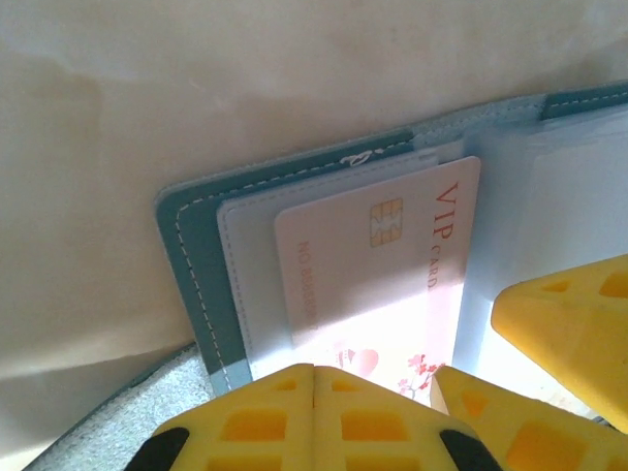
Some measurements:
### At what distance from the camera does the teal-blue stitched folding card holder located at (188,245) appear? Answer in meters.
In this image, the depth of the teal-blue stitched folding card holder located at (188,245) is roughly 0.080 meters.

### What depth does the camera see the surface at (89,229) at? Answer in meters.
In this image, the depth of the surface at (89,229) is roughly 0.075 meters.

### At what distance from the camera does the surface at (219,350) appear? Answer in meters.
In camera coordinates, the surface at (219,350) has a depth of 0.094 meters.

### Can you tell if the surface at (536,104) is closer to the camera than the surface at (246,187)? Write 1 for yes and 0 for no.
0

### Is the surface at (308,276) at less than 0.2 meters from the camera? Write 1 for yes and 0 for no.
1

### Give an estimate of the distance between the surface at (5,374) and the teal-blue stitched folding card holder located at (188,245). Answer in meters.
The straight-line distance between the surface at (5,374) and the teal-blue stitched folding card holder located at (188,245) is 0.045 meters.

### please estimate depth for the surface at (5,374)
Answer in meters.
The estimated depth of the surface at (5,374) from the camera is 0.080 meters.

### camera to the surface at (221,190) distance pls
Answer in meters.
The surface at (221,190) sits 0.079 meters from the camera.

